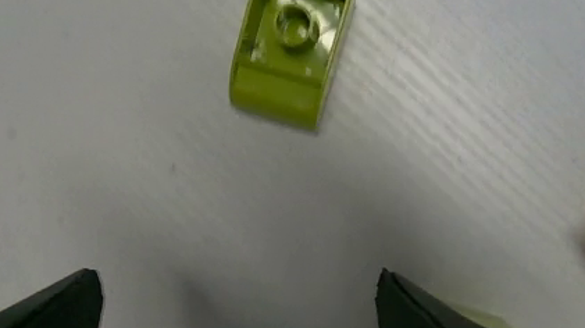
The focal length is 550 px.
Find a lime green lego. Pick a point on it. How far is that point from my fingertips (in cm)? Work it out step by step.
Where the fingertips would meet: pixel (238, 284), depth: about 14.9 cm
Lime green lego: pixel (296, 20), depth: about 17.7 cm
Forward = object depth - fingertip depth = 17.7 - 14.9 = 2.8 cm
Right of the fingertips: about 1.8 cm
Down from the fingertips: about -8.3 cm
Straight-line distance = sqrt(forward^2 + right^2 + down^2) = sqrt(2.8^2 + 1.8^2 + (-8.3)^2) = 8.9 cm
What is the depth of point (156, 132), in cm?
20.9
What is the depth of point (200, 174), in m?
0.208
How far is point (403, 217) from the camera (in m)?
0.197
